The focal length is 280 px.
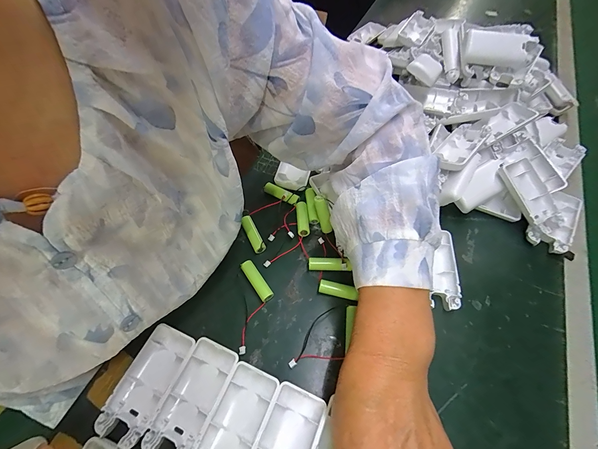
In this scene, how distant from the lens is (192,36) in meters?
0.153

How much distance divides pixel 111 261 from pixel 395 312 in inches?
8.26

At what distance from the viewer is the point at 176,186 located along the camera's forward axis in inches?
9.23

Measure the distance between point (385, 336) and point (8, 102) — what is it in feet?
0.861

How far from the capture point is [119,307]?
8.18 inches

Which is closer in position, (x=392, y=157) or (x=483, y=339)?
(x=392, y=157)

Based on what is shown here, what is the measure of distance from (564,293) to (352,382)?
0.283 metres

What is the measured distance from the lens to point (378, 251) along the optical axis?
0.217 m

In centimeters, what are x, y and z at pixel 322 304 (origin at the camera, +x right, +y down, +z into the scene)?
(2.6, 8.9, 30.5)

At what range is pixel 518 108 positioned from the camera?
0.397m

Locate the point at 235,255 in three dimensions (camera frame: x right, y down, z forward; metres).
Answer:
(-0.078, 0.037, 0.336)

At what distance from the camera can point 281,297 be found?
30.7cm

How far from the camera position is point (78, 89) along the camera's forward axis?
0.526 ft

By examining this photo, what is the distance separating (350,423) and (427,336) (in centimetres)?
7.9

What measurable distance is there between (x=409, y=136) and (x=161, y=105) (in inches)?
7.54

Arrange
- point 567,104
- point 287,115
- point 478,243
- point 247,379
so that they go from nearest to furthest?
point 287,115
point 247,379
point 478,243
point 567,104

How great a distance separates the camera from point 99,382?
10.35 inches

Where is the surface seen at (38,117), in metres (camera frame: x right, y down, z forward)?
(-0.149, -0.061, 0.158)

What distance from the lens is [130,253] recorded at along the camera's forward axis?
217 mm

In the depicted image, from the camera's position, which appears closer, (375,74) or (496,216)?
(375,74)

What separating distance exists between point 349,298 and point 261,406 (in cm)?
13.2

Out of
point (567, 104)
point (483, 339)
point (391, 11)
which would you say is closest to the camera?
point (483, 339)

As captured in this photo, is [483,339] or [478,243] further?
[478,243]
